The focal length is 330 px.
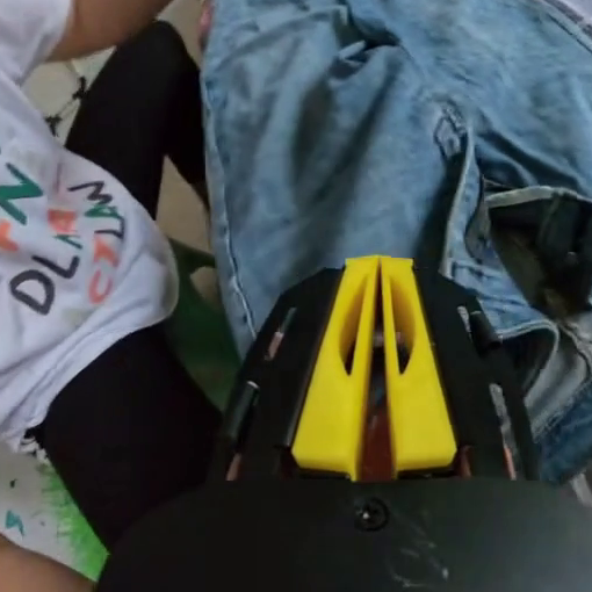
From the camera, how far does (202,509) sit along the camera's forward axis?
0.054 metres

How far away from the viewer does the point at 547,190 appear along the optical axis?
0.160 metres

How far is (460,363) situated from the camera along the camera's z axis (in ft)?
0.234

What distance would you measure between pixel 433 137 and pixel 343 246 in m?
0.101

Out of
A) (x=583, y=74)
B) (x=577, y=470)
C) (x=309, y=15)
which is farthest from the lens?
(x=309, y=15)

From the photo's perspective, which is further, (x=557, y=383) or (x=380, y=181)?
(x=380, y=181)

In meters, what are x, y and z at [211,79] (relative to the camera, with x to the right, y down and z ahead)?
(-0.131, -0.282, 0.385)

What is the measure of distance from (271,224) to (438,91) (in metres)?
0.173

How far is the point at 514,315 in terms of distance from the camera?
15.5 centimetres

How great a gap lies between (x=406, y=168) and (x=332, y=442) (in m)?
0.187

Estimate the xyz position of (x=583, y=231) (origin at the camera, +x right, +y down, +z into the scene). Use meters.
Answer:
(0.171, -0.037, 0.141)

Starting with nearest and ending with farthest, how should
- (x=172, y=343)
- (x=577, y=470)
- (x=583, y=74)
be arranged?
(x=577, y=470) → (x=583, y=74) → (x=172, y=343)

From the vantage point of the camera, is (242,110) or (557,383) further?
(242,110)

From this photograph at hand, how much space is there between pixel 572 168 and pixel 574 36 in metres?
0.236

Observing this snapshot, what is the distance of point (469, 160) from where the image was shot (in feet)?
0.623

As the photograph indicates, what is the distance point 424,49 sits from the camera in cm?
26.3

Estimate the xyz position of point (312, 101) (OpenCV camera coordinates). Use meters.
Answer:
(0.007, -0.182, 0.278)

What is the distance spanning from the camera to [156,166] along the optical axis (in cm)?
51.9

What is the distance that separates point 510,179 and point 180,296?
50.3 centimetres

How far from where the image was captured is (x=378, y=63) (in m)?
0.227

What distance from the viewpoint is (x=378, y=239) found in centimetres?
18.9

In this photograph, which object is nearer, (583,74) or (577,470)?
(577,470)

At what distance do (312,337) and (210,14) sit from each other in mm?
722
